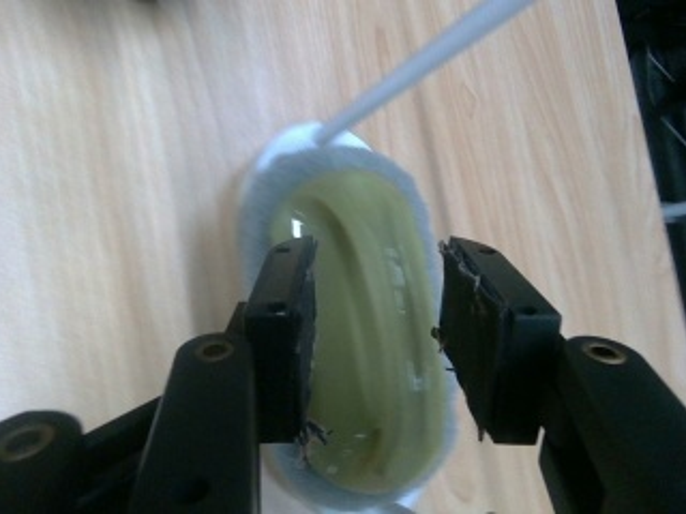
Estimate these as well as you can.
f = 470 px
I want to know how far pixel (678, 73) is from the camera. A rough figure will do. The camera is 188cm from pixel (678, 73).
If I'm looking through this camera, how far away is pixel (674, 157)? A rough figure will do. Roughly 188cm from the viewpoint.
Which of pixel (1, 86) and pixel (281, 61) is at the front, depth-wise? Pixel (1, 86) is closer to the camera.
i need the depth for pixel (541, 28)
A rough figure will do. It's 33cm away.
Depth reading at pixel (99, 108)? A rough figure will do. Around 18cm.
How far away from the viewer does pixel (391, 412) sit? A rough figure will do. Approximately 14cm.
